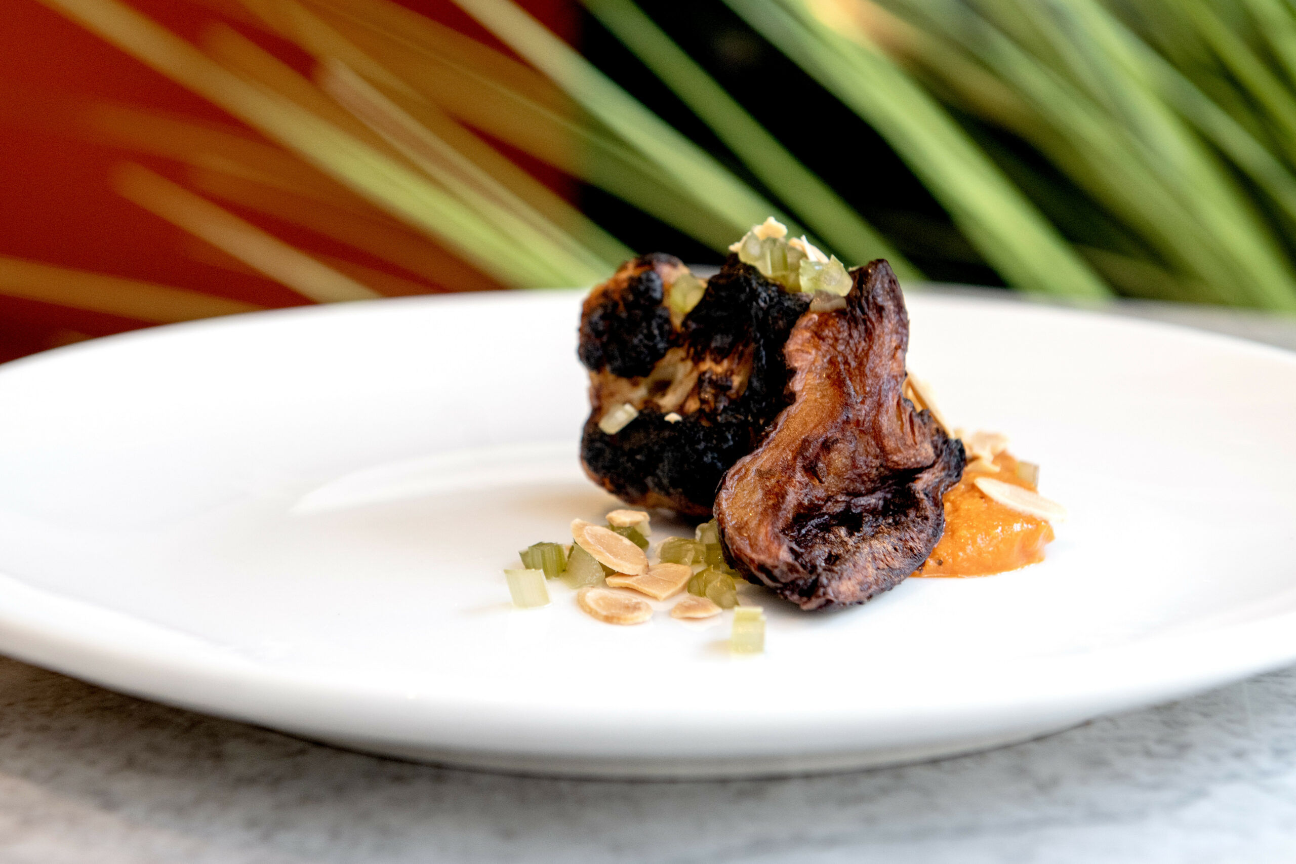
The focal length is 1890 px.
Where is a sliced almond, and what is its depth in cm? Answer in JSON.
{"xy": [656, 580], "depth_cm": 33.7}
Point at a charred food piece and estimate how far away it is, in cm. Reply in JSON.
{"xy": [843, 462], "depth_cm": 34.6}
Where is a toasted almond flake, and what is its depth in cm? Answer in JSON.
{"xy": [1021, 499], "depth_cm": 36.7}
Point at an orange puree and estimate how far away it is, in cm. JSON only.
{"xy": [986, 530], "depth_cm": 35.4}
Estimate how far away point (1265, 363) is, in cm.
43.7
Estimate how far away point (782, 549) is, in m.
0.328
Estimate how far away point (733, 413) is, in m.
0.363
